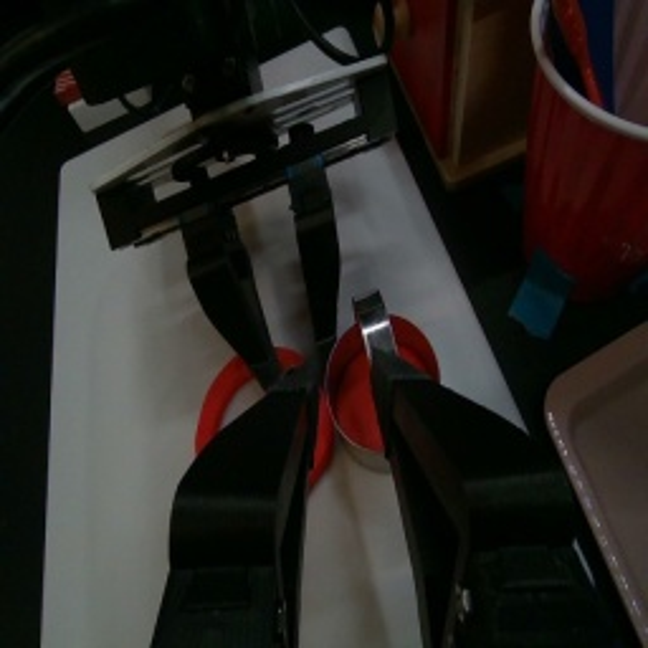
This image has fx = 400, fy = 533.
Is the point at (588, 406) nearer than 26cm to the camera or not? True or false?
true

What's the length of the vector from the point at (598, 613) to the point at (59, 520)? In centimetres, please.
~26.0cm

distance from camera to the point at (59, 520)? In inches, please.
~8.9in

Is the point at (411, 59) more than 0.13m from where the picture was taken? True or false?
true

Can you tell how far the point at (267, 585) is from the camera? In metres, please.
~0.069m

